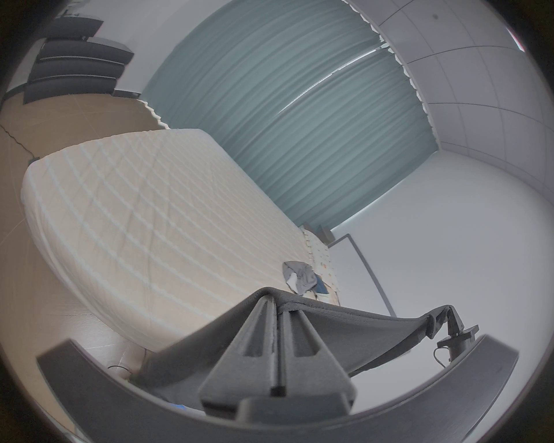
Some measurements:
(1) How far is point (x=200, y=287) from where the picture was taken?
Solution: 16.9 in
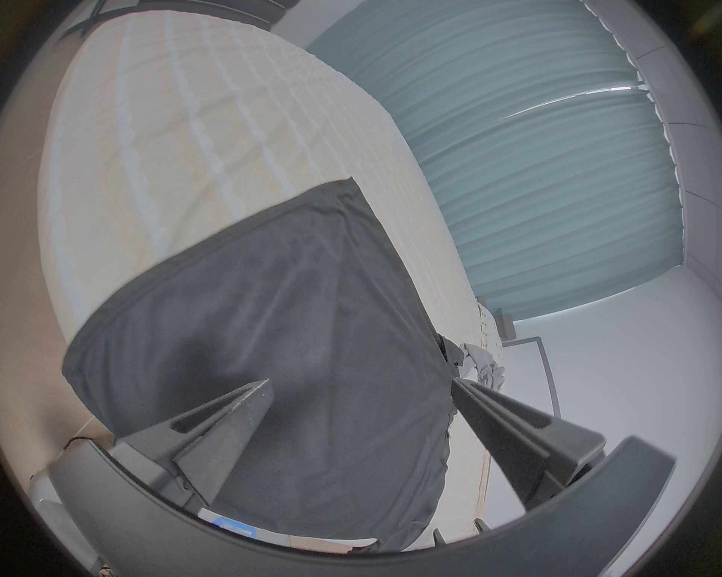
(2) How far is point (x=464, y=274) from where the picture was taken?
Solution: 47.2 in
